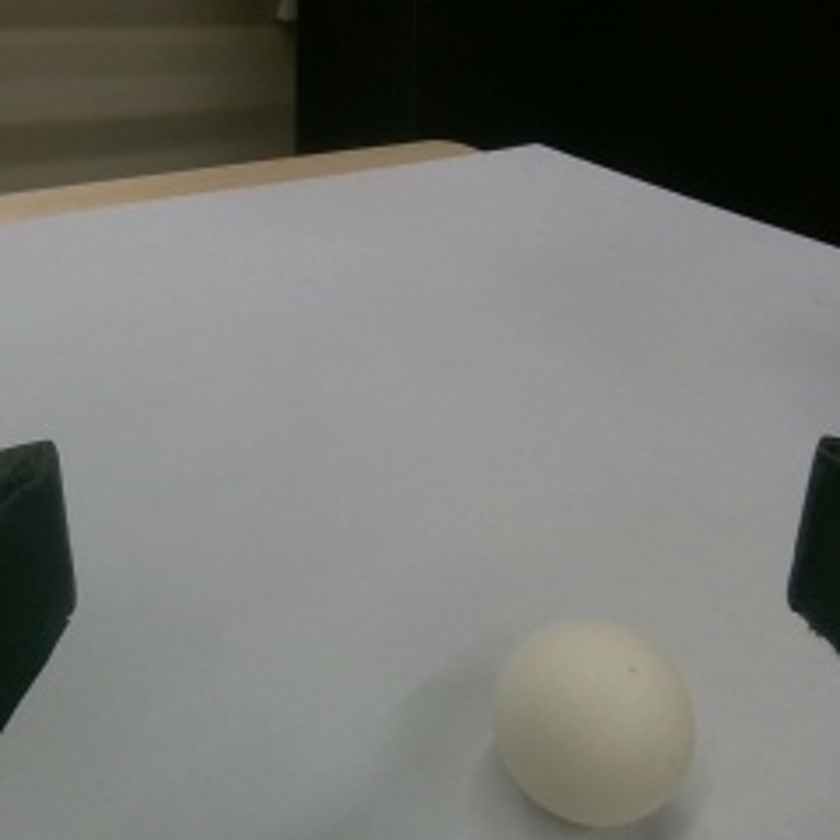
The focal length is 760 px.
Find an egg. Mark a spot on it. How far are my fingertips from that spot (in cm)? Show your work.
Where the fingertips would meet: at (418, 471), depth ≈ 11.4 cm
Egg: at (589, 722), depth ≈ 14.2 cm
Ahead = object depth − fingertip depth = 14.2 − 11.4 = 2.8 cm
Right of the fingertips ≈ 3.5 cm
Down from the fingertips ≈ 4.9 cm
Distance = √(ahead² + right² + down²) = √(2.8² + 3.5² + 4.9²) = 6.6 cm
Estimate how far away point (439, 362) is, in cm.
31.6
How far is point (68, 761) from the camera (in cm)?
15.9
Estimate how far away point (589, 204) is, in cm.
51.8
